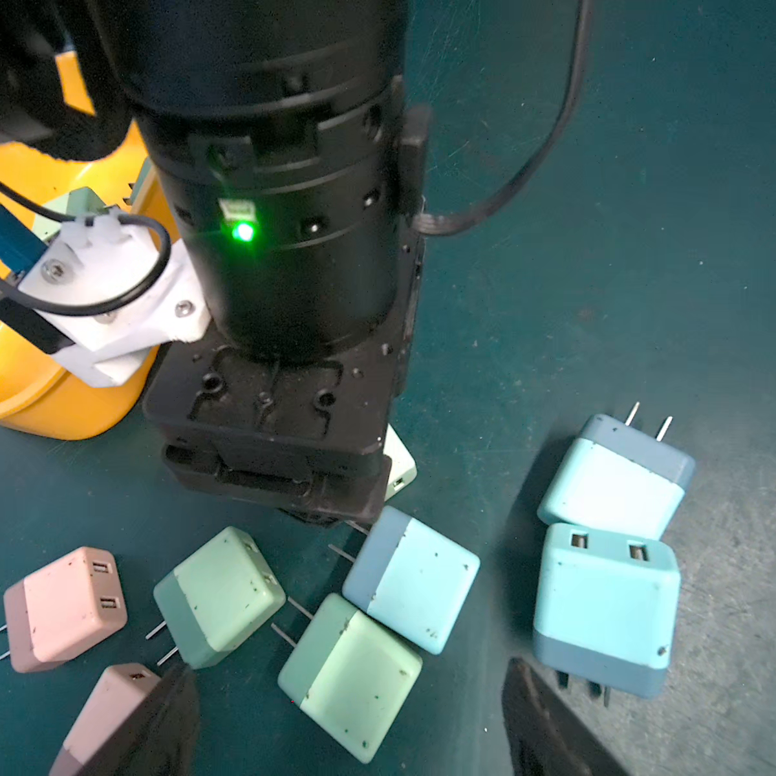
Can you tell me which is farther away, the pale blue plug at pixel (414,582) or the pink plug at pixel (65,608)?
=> pink plug
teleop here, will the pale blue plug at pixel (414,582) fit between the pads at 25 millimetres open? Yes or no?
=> No
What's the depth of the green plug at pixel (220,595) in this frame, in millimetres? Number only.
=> 183
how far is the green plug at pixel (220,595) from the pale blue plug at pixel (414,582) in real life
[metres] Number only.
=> 0.082
